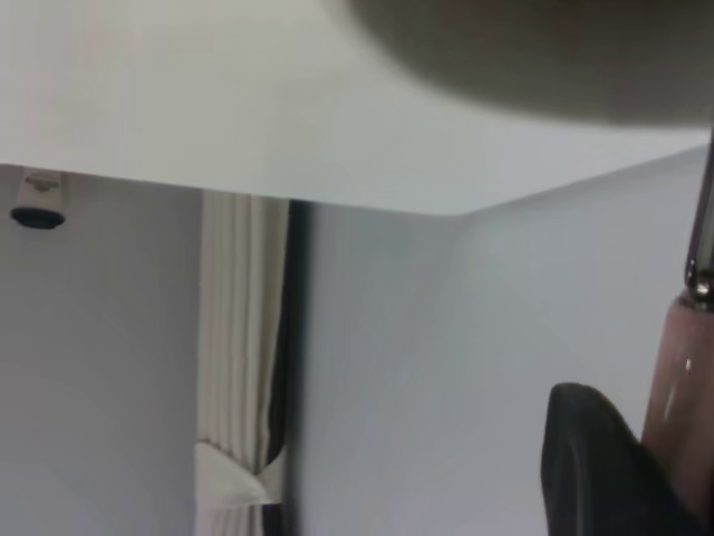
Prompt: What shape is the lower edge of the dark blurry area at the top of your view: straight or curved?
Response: Curved

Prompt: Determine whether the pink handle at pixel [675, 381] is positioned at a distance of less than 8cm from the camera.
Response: No

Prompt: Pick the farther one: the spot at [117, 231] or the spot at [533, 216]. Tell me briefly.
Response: It would be the spot at [117, 231].

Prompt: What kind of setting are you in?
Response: Indoors, in a room

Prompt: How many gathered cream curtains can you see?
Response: I can see one gathered cream curtain.

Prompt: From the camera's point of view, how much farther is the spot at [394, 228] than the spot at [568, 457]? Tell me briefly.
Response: The gap is 73.1cm.

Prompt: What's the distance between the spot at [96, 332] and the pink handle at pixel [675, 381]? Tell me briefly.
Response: About 132.4cm apart.

